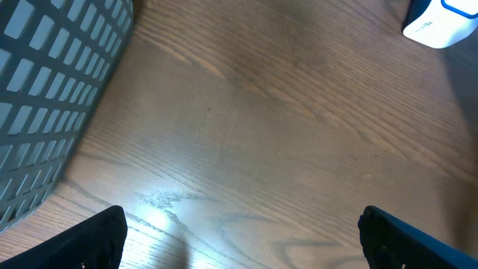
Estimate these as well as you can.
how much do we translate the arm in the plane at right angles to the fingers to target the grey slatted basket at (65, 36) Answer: Left 15.6cm / up 5.7cm
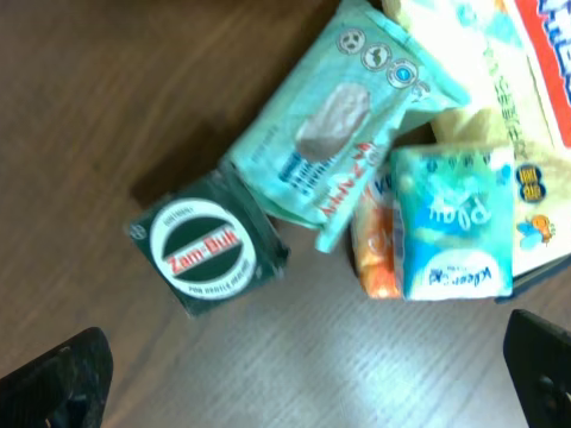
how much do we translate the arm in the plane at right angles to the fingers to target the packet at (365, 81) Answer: Right 3.5cm / up 5.0cm
